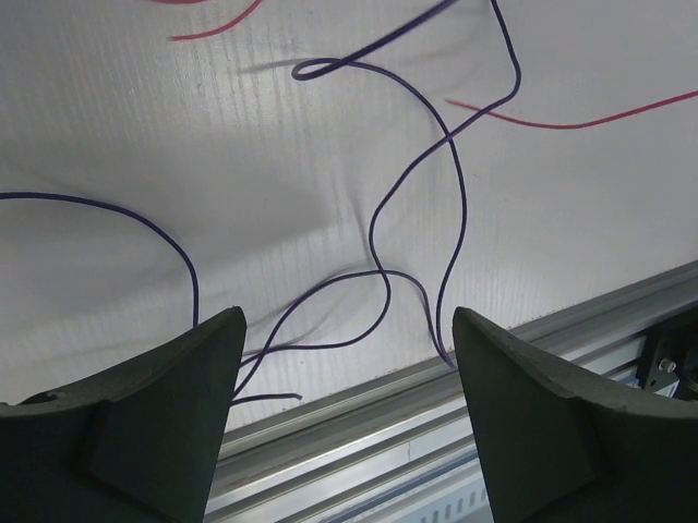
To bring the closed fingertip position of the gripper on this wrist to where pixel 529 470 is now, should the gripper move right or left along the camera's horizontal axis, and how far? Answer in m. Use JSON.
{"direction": "right", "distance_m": 0.039}

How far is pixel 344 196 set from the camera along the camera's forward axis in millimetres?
184

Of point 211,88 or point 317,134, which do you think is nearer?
point 211,88

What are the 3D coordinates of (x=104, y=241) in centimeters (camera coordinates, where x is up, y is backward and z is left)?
(1.0, -15.2, 8.8)

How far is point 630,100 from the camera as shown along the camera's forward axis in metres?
0.234

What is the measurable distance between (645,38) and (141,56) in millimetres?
242

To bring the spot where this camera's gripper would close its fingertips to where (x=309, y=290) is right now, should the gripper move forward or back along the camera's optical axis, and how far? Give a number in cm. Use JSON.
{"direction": "forward", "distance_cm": 4.6}

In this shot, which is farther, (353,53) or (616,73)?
(616,73)

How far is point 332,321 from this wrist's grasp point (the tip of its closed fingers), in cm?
5.9

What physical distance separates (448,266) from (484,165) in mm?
54

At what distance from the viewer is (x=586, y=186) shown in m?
0.246

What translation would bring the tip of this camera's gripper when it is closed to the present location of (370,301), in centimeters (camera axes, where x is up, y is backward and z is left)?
(0.1, -6.3, -1.1)

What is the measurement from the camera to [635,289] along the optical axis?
31.0 centimetres

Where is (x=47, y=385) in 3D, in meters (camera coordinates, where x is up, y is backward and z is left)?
(-0.045, -0.163, 0.117)

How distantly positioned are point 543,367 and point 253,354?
0.451 ft

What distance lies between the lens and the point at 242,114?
155mm

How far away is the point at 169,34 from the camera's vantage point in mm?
137

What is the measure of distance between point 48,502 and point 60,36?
0.129 m

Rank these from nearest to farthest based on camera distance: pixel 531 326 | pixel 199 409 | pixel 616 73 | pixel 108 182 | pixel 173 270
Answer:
pixel 199 409
pixel 108 182
pixel 173 270
pixel 616 73
pixel 531 326

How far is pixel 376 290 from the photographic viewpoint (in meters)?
0.212

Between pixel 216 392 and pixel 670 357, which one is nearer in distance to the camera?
pixel 216 392

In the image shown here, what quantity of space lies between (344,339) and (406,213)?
0.070 metres

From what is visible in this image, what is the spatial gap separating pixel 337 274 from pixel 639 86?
0.197 meters

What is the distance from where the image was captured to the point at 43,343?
15.7 centimetres

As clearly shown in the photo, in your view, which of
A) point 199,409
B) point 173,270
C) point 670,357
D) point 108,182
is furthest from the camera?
point 670,357

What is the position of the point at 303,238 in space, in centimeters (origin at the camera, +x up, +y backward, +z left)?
(1.3, -18.4, 2.0)

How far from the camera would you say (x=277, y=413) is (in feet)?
0.710
